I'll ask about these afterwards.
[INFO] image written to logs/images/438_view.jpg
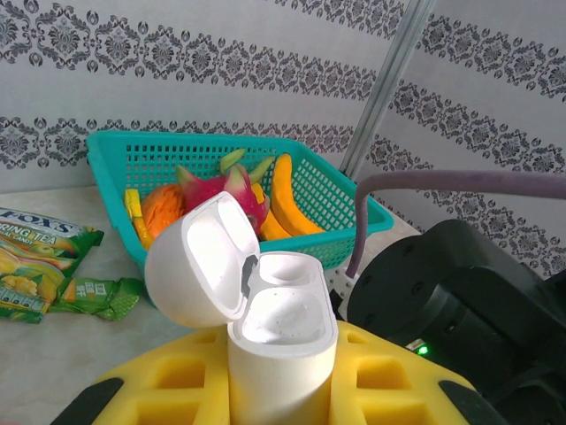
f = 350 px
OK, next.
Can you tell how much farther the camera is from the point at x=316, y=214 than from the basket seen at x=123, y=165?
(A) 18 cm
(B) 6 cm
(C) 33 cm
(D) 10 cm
(D)
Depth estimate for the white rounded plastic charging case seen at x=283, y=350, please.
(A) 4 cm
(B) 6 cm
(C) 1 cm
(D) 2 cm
(B)
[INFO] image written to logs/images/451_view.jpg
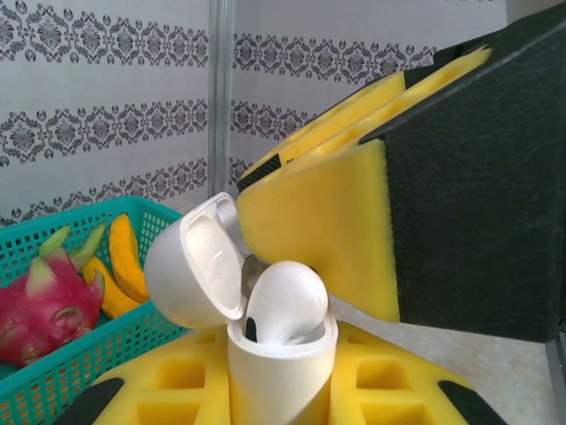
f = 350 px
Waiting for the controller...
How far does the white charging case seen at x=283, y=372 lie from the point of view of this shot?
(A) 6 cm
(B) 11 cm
(A)
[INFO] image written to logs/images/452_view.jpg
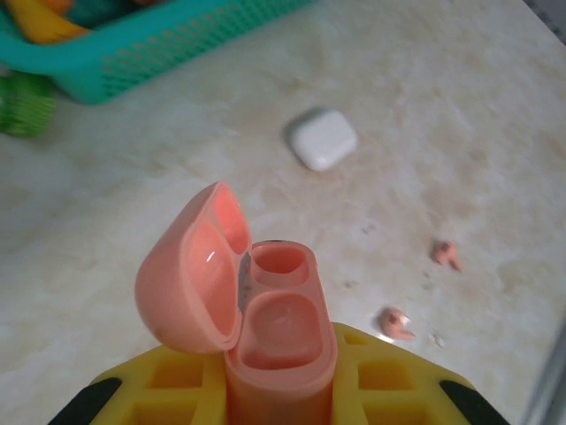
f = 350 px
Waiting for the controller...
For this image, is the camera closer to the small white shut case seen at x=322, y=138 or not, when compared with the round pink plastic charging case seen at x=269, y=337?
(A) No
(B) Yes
(A)
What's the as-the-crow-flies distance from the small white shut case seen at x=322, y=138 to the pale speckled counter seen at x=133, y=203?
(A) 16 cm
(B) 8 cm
(A)
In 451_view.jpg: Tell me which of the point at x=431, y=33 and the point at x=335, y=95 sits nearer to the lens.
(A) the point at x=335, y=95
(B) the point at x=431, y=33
(B)
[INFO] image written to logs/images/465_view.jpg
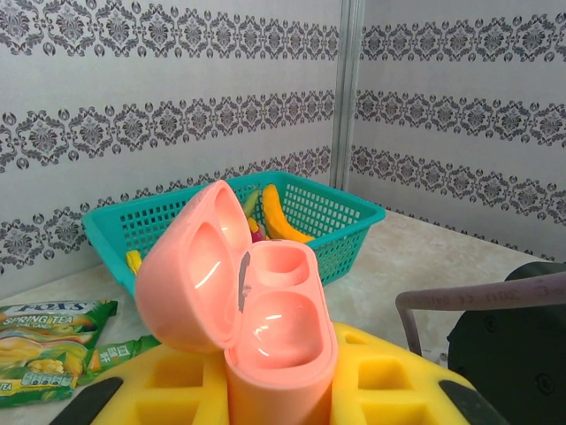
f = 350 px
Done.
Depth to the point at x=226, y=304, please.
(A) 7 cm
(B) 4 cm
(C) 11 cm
(A)
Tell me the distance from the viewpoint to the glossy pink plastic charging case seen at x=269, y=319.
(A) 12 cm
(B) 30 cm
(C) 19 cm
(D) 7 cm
(D)
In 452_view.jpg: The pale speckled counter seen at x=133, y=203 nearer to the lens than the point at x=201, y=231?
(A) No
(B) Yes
(A)
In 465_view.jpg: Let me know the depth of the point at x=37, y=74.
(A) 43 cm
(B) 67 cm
(A)
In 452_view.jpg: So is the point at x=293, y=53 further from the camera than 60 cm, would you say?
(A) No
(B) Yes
(A)
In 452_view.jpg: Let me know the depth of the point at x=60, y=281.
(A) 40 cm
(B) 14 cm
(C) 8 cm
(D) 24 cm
(D)
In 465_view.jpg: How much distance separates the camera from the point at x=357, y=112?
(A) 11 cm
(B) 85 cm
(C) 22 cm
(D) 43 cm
(B)
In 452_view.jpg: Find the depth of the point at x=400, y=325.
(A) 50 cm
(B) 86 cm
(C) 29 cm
(C)
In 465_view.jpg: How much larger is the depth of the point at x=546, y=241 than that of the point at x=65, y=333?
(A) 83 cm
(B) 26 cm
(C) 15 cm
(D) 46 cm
(B)
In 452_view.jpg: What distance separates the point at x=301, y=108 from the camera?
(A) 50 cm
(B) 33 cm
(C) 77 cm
(B)
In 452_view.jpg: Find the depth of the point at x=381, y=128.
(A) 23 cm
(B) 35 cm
(B)
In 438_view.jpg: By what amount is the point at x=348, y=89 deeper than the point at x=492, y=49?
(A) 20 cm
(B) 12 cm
(B)
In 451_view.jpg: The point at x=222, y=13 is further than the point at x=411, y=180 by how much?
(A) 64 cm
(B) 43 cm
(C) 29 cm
(A)
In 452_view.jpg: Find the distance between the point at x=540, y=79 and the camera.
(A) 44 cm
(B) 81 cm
(A)
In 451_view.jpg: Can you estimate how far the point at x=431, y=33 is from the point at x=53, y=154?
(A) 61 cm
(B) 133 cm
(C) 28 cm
(A)
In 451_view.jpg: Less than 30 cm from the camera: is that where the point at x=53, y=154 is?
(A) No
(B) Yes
(A)
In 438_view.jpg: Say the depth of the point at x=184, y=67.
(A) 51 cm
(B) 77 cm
(A)
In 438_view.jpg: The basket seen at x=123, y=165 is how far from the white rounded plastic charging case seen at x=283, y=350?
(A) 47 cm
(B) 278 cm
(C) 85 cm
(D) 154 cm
(A)
